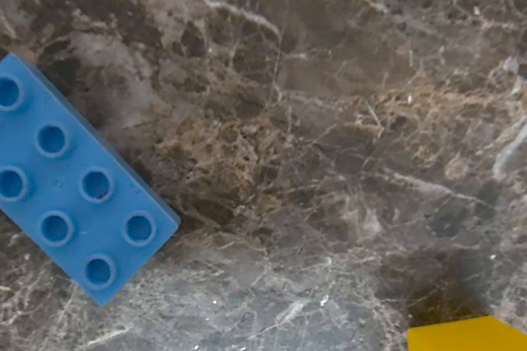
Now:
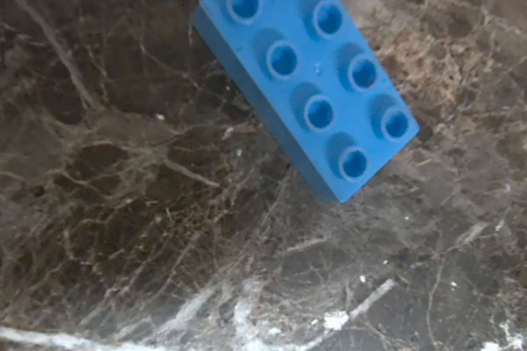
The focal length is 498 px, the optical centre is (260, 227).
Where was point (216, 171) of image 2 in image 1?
[5, 276]
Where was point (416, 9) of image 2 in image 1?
[198, 97]
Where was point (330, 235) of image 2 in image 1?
[132, 326]
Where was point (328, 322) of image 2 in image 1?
out of view
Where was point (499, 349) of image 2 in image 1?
out of view
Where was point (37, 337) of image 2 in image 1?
out of view
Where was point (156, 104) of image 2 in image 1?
out of view
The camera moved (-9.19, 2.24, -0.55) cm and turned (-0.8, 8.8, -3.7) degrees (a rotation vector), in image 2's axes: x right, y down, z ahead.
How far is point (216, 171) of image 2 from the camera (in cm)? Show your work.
In image 1: (5, 276)
Lens distortion: small
With the camera's turn undone = (5, 276) rotated by (0.8, -8.8, 3.7) degrees = (-103, 253)
Shift in x = -103 − 216 = -319 px
Pixels from centre = -103 − 260 = -363 px
Depth = (focal length × move right − pixels from centre × move ahead) ÷ shift = (498 × (-9.19) − (-363) × (-0.55)) ÷ (-319) = (-4576.62 − 199.65) ÷ (-319) = -4776.27 ÷ (-319) = 15.0 cm
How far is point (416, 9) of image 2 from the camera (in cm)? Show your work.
In image 1: (198, 97)
Lens distortion: small, but non-square pixels can throw off triangulation
Estimated depth ≈ 16.0 cm
